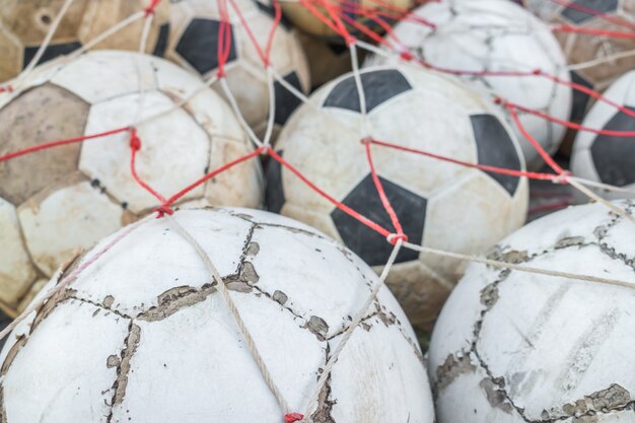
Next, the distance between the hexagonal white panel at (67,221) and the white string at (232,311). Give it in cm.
Roughly 22.1cm.
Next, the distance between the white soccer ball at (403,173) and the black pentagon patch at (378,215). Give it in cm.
Roughly 4.0cm.
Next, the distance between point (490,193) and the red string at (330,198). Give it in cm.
Roughly 14.6cm.
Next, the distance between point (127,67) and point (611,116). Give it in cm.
Roughly 45.9cm.
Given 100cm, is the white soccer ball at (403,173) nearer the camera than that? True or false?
True
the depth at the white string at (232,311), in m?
About 0.565m from the camera.
